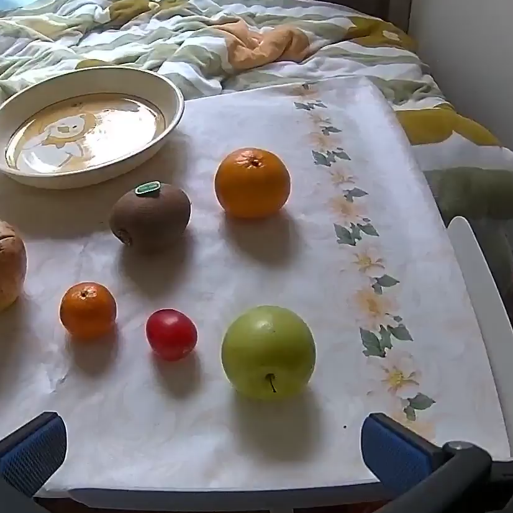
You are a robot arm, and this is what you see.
With 12 o'clock as straight ahead, which is closer to the direction of the kiwi for a viewer at the camera looking where it looks: 3 o'clock or 9 o'clock?
9 o'clock
Would a person facing the camera see the green apple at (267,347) to the right of the red fruit at (171,333)?
no
If the kiwi tows the green apple behind it, which way is the pair heading in the image, right or left?
left
Would the NumPy slice img[:, img.shape[1] // 2:] include the red fruit at (171,333)?
no
